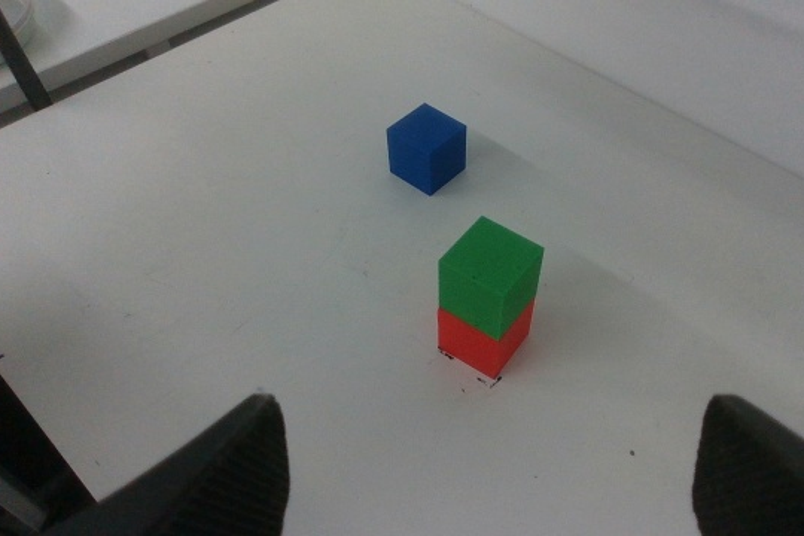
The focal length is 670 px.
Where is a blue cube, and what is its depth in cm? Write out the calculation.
Pixel: (428, 134)
Edges: (406, 181), (446, 115)
Span in the image = √((446 − 406)² + (181 − 115)²) = 77 px
Real span ≈ 6.9 cm
Depth = focal length × real span / span in the image = 670 × 6.9 / 77 = 60.0 cm
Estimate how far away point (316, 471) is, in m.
0.44
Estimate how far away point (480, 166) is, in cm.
63.9
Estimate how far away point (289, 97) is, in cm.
69.1
